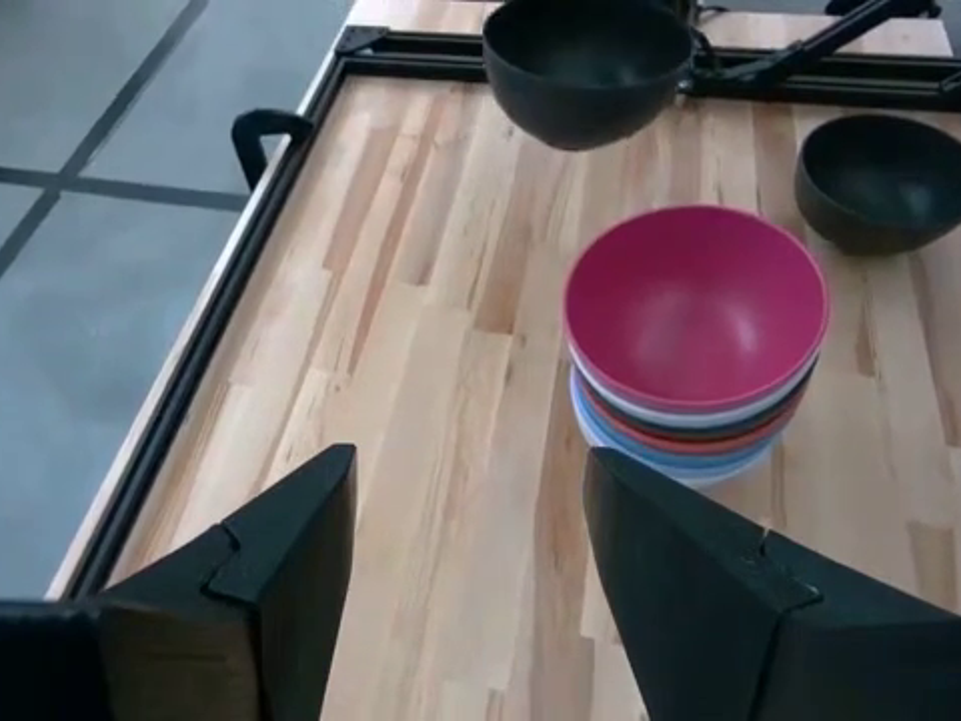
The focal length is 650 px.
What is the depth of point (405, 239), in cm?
68.3
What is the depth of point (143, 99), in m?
2.405
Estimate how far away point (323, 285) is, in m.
0.657
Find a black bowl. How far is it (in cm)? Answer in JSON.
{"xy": [891, 181], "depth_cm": 61.6}
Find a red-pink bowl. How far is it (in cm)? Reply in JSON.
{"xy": [695, 291], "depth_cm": 46.3}
